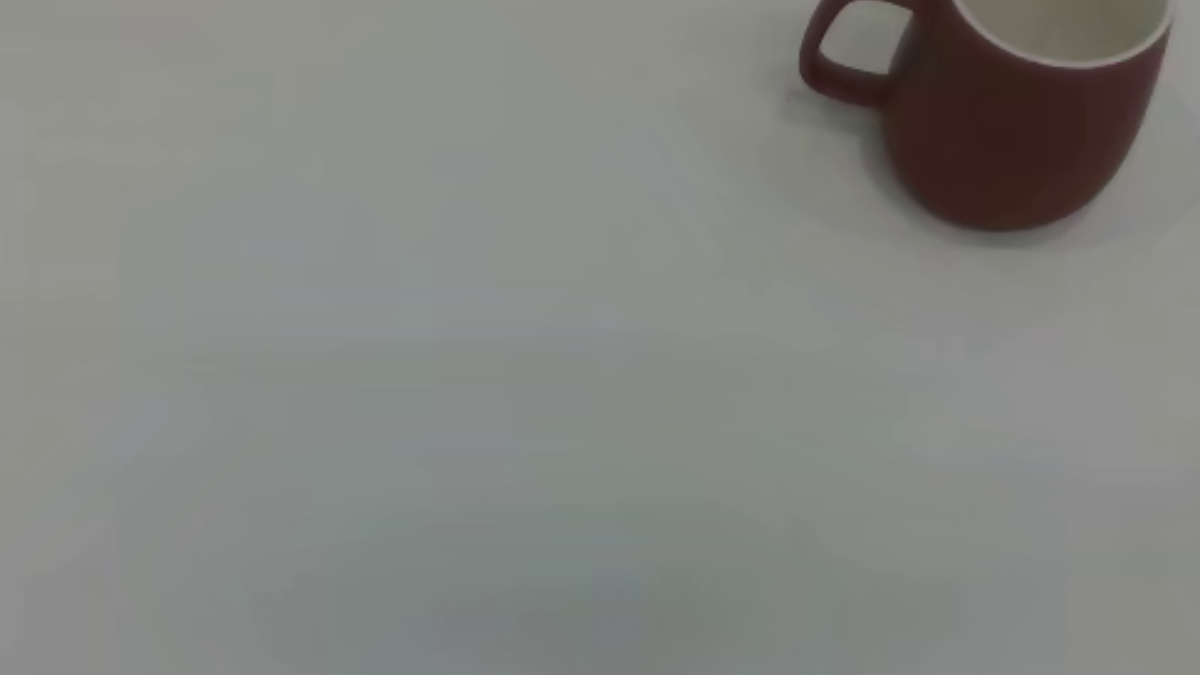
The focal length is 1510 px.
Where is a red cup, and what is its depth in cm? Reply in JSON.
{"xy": [1013, 97], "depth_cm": 50.6}
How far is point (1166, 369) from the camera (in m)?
0.565
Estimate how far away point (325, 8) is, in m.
0.622
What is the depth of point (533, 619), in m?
0.506
